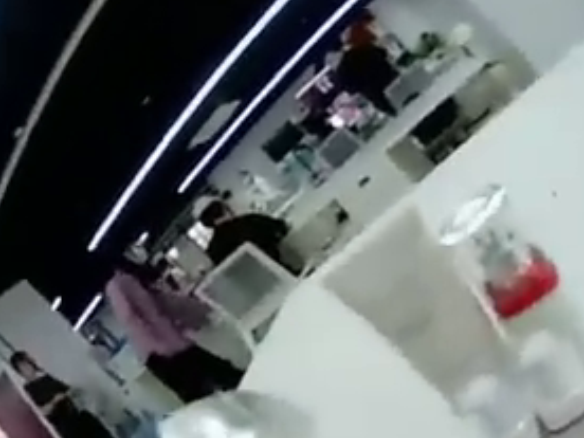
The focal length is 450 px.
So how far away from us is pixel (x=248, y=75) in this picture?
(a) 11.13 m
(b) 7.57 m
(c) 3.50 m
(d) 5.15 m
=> d
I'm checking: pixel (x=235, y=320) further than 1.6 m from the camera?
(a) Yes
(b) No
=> a
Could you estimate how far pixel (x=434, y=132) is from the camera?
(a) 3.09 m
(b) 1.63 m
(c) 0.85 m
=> a
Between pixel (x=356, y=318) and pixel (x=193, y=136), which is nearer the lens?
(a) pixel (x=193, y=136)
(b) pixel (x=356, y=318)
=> b
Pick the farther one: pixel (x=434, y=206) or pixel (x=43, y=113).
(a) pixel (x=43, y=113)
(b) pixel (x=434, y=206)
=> a
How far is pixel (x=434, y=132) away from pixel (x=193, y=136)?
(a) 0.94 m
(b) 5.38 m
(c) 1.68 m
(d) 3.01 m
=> d
